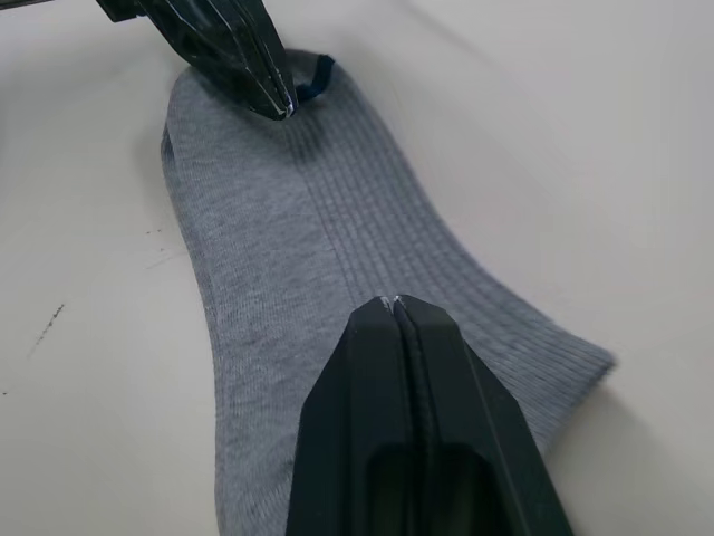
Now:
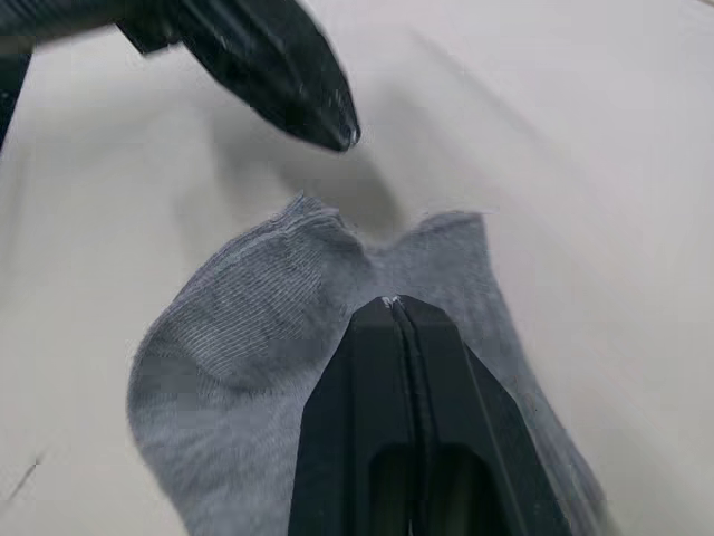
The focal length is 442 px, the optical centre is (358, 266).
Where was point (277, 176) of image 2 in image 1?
hidden
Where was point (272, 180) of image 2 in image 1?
hidden
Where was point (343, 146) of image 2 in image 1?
moved
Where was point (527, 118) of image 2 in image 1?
[478, 33]
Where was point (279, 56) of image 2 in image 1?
moved
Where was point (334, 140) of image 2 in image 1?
moved
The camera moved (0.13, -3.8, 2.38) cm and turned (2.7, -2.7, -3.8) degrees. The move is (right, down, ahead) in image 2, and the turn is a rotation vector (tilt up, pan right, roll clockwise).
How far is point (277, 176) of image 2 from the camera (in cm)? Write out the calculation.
In image 1: hidden, so can't triangulate
Depth ≈ 20.7 cm
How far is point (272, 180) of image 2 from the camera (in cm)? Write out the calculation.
In image 1: hidden, so can't triangulate
Depth ≈ 20.6 cm
